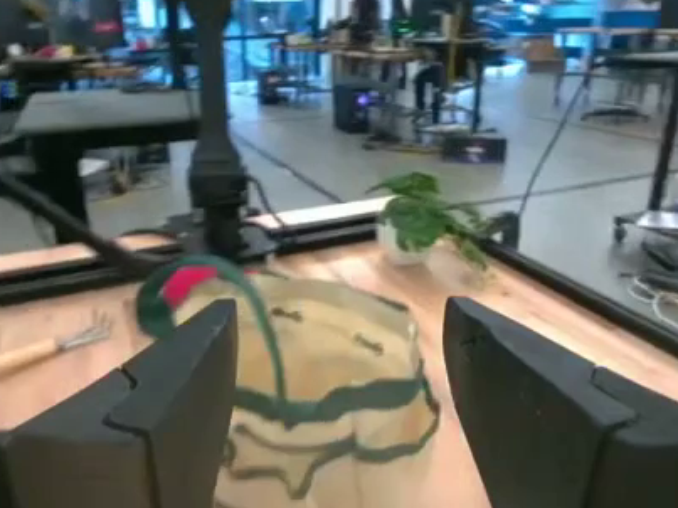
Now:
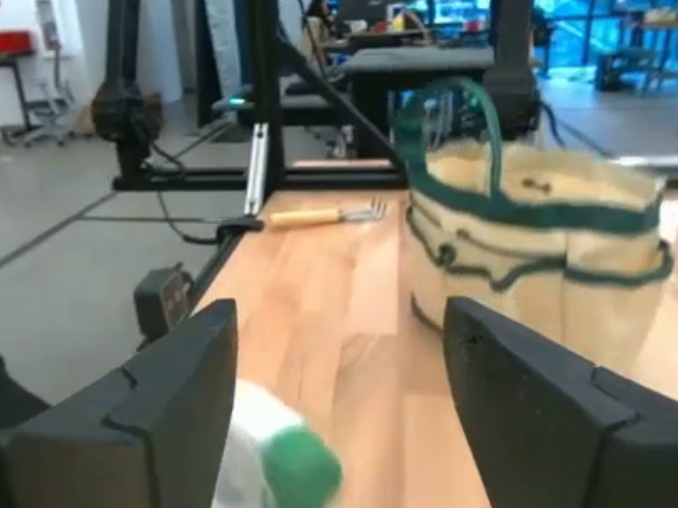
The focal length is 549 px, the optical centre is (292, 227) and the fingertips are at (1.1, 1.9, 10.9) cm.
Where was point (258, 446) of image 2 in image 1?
out of view
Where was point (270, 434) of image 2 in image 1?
out of view
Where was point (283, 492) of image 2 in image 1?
out of view
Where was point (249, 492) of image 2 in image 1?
out of view
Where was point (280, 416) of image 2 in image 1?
out of view
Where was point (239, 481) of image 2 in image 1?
out of view
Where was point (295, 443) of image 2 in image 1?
out of view
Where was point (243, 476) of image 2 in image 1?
out of view
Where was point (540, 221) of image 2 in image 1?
[329, 414]
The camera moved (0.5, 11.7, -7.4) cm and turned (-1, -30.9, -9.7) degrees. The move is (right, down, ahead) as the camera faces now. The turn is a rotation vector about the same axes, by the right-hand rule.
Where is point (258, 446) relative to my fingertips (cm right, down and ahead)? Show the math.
In image 1: out of view, so can't triangulate
Estimated depth ~ 13.5 cm
Right of the camera = (x - centre x) * depth / focal length = (258 - 292) * 13.5 / 549 = -0.8 cm
Down from the camera = (y - centre y) * depth / focal length = (446 - 227) * 13.5 / 549 = 5.4 cm
Offset = (right, down, depth) - fingertips = (-0.8, 5.4, 13.5) - (1.1, 1.9, 10.9) = (-1.9, 3.5, 2.6) cm
Is that point where the fingertips would close? no
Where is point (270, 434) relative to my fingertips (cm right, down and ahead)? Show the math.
In image 1: out of view, so can't triangulate
Estimated depth ~ 13.6 cm
Right of the camera = (x - centre x) * depth / focal length = (270 - 292) * 13.6 / 549 = -0.5 cm
Down from the camera = (y - centre y) * depth / focal length = (434 - 227) * 13.6 / 549 = 5.1 cm
Offset = (right, down, depth) - fingertips = (-0.5, 5.1, 13.6) - (1.1, 1.9, 10.9) = (-1.6, 3.2, 2.7) cm
Is that point where the fingertips would close? no
